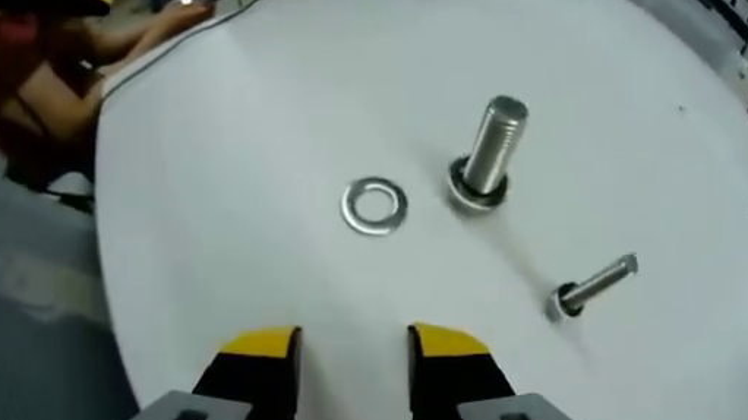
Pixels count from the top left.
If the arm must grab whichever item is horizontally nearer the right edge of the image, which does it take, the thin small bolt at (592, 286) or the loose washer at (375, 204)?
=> the thin small bolt
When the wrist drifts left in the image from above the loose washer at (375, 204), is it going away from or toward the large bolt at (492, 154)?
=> away from
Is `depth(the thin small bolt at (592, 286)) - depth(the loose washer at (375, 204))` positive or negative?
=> negative
